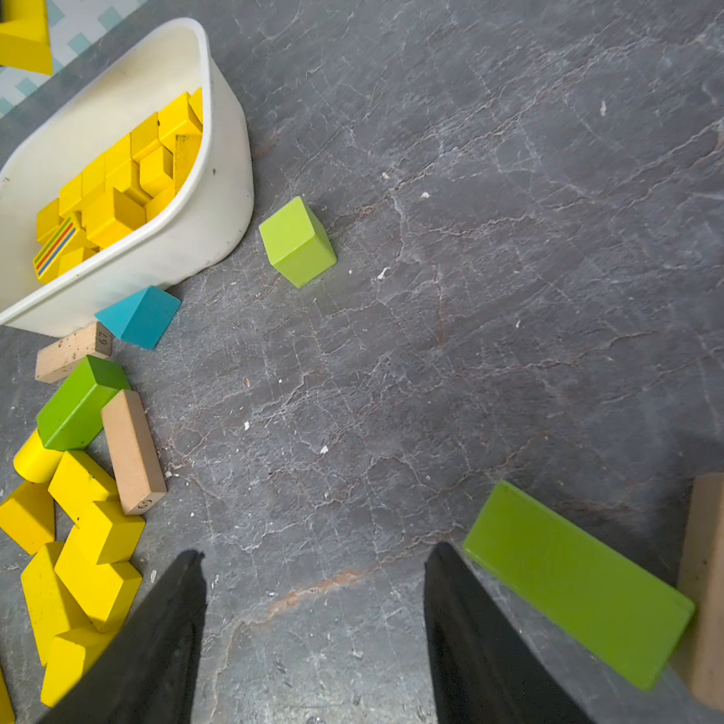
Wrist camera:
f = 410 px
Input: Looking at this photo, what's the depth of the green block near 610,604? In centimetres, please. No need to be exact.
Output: Approximately 12 centimetres.
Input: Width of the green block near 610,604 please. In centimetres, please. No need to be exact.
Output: My estimate is 3 centimetres.
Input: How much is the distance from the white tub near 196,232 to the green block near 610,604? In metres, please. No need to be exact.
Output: They're about 0.25 metres apart.
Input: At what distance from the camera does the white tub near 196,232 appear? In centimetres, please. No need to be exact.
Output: The camera is 25 centimetres from the white tub near 196,232.
